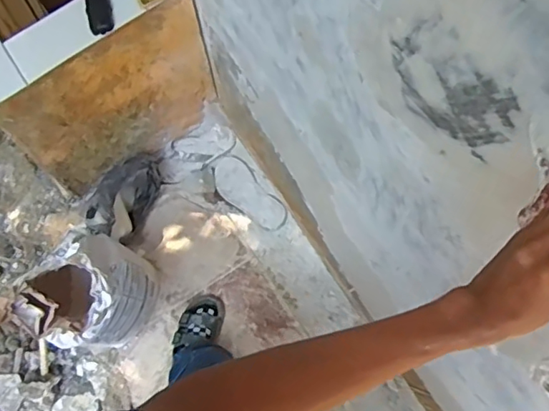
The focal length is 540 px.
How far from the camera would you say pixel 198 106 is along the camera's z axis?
1.63 metres

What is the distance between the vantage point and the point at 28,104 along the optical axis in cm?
119.8

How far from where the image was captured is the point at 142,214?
65.07 inches

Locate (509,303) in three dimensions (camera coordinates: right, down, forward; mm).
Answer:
(187, 78, 443)

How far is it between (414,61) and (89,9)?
2.762ft

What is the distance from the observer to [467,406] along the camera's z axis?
1133 millimetres

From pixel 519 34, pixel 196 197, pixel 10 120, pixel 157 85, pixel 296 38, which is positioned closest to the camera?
pixel 519 34

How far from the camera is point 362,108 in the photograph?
76.8 cm

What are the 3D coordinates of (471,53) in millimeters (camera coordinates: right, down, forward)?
(175, -136, 493)

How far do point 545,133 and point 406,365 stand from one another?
222 mm

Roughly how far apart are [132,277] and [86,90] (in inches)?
18.29

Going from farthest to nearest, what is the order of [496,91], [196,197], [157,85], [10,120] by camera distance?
1. [196,197]
2. [157,85]
3. [10,120]
4. [496,91]

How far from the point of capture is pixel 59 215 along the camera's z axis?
171.0cm

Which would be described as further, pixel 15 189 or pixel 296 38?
pixel 15 189

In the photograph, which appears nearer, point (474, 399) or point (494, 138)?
point (494, 138)

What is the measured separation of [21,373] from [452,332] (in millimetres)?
1606

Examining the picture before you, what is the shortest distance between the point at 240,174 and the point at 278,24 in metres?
0.84

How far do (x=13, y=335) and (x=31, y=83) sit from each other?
37.91 inches

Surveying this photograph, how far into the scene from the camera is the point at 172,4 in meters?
1.19

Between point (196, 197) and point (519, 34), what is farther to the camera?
point (196, 197)

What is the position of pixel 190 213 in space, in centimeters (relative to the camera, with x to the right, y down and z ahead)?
(-25.9, 2.4, 166.9)

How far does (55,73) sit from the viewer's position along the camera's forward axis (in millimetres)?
1166

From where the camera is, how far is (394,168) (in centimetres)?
78.0
